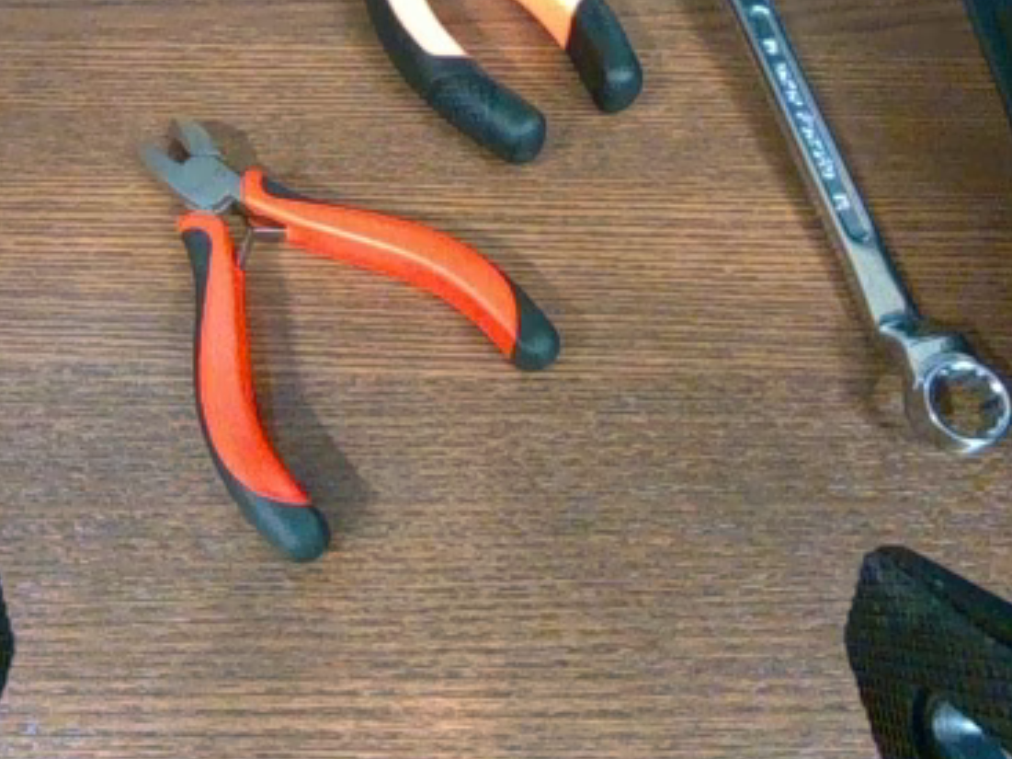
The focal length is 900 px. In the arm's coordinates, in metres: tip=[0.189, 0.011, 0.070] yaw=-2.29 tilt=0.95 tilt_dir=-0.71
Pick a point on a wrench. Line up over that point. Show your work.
Wrench: at (949, 379)
Going straight down, the gripper lands at: (436, 671)
Offset right in the picture ≈ 0.110 m
Offset up in the picture ≈ 0.058 m
Picture right, in the arm's axes = (cos(yaw), sin(yaw)) = (cos(-2.29), sin(-2.29)) = (-0.659, -0.752)
Picture up, in the arm's axes = (-sin(yaw), cos(yaw)) = (0.752, -0.659)
Move = offset right × picture right + offset up × picture up = 0.110 × (-0.659, -0.752) + 0.058 × (0.752, -0.659) = (-0.029, -0.121) m
Target = tip + move = (0.189, 0.011) + (-0.029, -0.121) = (0.160, -0.110) m
Distance to move = √((-0.029)² + (-0.121)²) = 0.124 m
Lined up already (within 0.02 m)? 0.124 ≥ 0.02, so no
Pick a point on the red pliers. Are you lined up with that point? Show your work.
Red pliers: at (362, 238)
Going straight down, the gripper lands at: (436, 671)
Offset right in the picture ≈ -0.017 m
Offset up in the picture ≈ 0.089 m
Picture right, in the arm's axes = (cos(yaw), sin(yaw)) = (cos(-2.29), sin(-2.29)) = (-0.659, -0.752)
Picture up, in the arm's axes = (-sin(yaw), cos(yaw)) = (0.752, -0.659)
Move = offset right × picture right + offset up × picture up = -0.017 × (-0.659, -0.752) + 0.089 × (0.752, -0.659) = (0.078, -0.046) m
Target = tip + move = (0.189, 0.011) + (0.078, -0.046) = (0.267, -0.035) m
Distance to move = √(0.078² + (-0.046)²) = 0.091 m
Lined up (within 0.02 m)? 0.091 ≥ 0.02, so no
